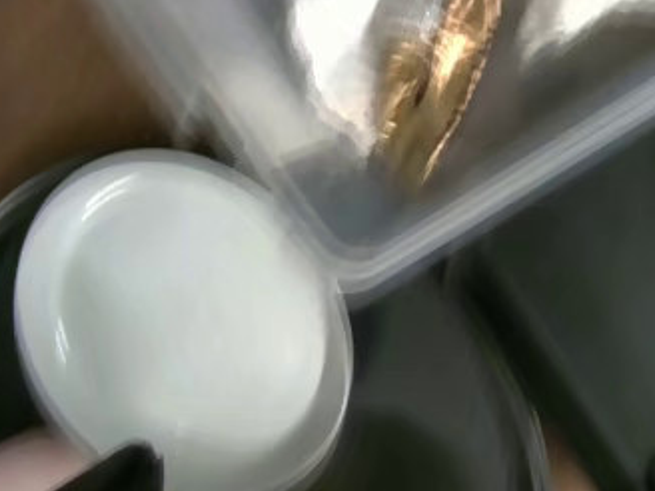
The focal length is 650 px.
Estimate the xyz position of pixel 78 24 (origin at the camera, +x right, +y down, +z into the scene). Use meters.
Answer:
(-0.123, -0.111, 0.338)

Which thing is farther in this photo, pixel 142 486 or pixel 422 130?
pixel 422 130

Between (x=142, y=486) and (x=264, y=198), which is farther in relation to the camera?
(x=264, y=198)

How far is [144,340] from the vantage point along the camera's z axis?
36.5cm

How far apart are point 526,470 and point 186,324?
18.9cm

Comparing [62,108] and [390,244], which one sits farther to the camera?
[62,108]

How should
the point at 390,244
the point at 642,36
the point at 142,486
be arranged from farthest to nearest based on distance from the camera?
the point at 642,36, the point at 390,244, the point at 142,486

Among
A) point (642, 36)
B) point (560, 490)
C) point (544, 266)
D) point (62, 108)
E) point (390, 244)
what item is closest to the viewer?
point (390, 244)

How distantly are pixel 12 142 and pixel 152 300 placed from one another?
0.377 feet

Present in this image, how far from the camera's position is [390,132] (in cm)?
27.2

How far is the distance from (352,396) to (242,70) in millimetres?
173

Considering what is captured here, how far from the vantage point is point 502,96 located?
267 millimetres

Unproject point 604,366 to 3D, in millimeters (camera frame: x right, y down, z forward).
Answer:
(128, 56, 287)

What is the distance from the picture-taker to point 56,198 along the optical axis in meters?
0.336

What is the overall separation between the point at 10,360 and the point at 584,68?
35.4 centimetres

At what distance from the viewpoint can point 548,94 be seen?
10.28 inches

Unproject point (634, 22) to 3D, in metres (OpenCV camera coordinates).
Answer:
(0.121, -0.088, 0.243)

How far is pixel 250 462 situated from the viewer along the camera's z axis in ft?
1.176

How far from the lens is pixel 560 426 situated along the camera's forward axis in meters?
0.300

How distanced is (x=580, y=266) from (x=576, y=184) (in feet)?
0.121

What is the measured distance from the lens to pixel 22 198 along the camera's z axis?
35.4cm

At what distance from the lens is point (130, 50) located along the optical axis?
1.087 ft

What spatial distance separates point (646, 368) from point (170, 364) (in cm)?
24.4
